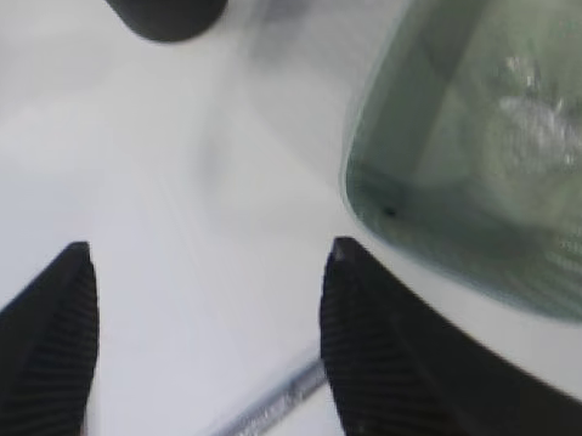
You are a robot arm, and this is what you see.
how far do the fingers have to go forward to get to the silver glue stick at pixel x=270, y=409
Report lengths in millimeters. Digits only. 152
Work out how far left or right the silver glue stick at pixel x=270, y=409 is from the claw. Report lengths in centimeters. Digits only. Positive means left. -4.0
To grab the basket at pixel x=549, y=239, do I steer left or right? right
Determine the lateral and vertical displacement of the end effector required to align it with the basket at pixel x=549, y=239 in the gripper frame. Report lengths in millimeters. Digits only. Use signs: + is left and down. -202, 129
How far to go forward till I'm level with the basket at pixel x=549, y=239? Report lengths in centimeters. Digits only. 18.6
